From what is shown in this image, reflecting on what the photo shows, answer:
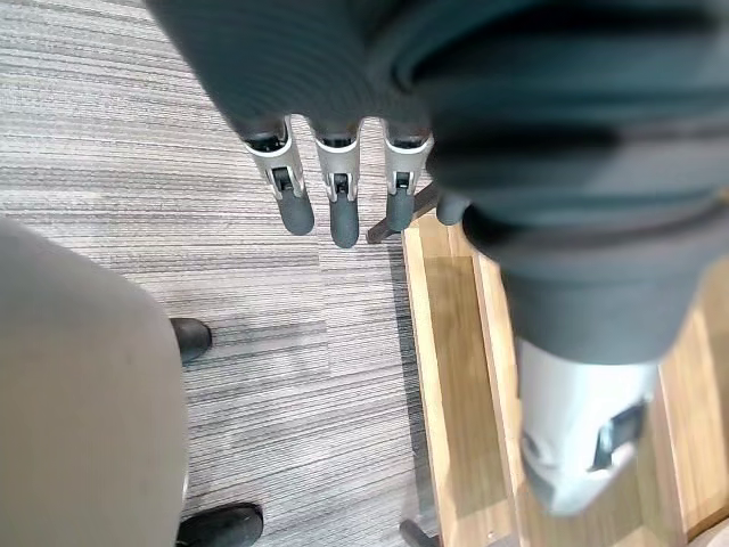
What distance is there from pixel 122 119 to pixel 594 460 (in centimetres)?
61.7

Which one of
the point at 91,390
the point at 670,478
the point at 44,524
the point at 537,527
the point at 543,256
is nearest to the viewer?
the point at 543,256

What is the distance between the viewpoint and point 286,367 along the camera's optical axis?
0.52m

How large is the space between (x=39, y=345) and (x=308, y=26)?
0.455ft

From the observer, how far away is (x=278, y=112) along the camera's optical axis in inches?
2.98

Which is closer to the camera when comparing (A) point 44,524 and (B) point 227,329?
(A) point 44,524

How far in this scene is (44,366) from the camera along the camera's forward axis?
118 millimetres

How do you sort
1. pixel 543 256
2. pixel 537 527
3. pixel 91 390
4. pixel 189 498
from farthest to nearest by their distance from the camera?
pixel 189 498 → pixel 537 527 → pixel 91 390 → pixel 543 256

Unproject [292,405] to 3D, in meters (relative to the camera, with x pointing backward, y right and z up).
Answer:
(-0.518, -0.123, -0.185)

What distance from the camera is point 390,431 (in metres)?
0.58

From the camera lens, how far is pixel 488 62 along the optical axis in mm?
43

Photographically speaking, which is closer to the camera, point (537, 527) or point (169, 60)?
point (537, 527)

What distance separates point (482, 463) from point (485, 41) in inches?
23.01

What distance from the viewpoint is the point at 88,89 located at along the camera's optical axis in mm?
460

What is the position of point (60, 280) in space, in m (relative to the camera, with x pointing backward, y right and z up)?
(-0.140, -0.128, 0.001)

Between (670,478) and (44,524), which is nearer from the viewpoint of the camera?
(44,524)

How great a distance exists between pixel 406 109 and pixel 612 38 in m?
0.04

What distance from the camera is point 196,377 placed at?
1.545 feet

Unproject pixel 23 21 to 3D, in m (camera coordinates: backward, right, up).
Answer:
(-0.437, -0.461, 0.344)

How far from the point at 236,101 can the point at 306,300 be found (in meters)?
0.48

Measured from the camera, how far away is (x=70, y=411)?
0.12 metres

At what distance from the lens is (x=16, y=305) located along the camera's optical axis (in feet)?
0.38
